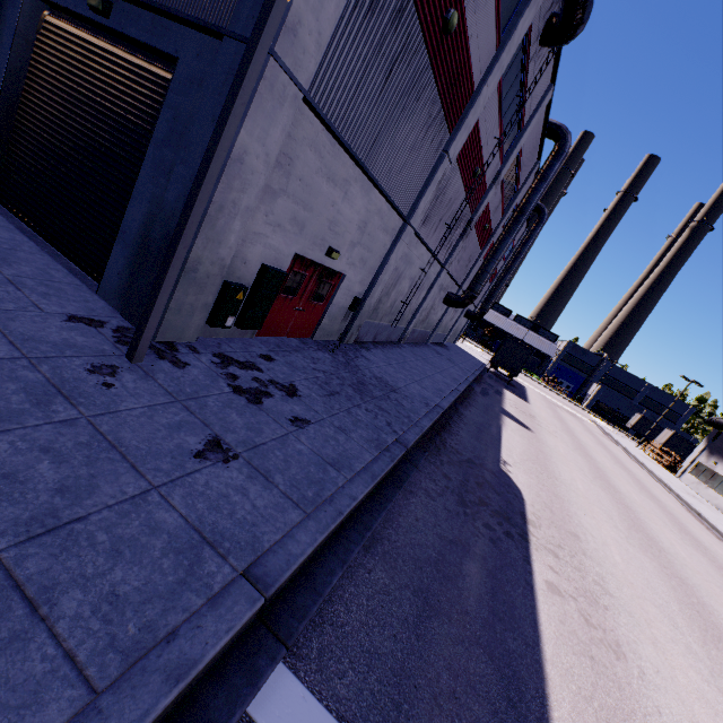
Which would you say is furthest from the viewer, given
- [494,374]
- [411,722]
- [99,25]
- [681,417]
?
[681,417]

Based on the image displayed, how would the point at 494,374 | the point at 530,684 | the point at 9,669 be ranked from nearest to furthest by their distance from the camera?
1. the point at 9,669
2. the point at 530,684
3. the point at 494,374

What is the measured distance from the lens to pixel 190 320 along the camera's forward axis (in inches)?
268

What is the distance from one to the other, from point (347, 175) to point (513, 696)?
960 cm

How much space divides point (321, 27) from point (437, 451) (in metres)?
8.91

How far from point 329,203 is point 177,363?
16.9 feet

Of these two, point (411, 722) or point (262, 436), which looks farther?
point (262, 436)

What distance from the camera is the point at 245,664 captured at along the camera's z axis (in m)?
2.89

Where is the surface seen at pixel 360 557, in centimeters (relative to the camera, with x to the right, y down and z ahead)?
(-1, 254, 469)

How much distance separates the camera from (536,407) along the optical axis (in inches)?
1190

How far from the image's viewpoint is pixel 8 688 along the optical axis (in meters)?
2.03

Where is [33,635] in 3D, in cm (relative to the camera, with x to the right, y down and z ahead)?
(-206, 172, 227)

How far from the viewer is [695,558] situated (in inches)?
515

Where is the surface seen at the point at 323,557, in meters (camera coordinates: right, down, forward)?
(-0.45, 2.32, 4.28)

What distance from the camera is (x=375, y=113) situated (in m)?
8.24

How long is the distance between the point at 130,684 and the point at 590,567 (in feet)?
29.3

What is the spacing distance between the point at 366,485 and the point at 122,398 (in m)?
3.65

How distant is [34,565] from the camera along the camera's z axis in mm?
2598

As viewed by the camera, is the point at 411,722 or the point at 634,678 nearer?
the point at 411,722

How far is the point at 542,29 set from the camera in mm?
13453

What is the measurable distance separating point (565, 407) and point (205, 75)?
5215cm

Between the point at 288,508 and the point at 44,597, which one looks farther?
the point at 288,508

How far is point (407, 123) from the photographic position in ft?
31.3
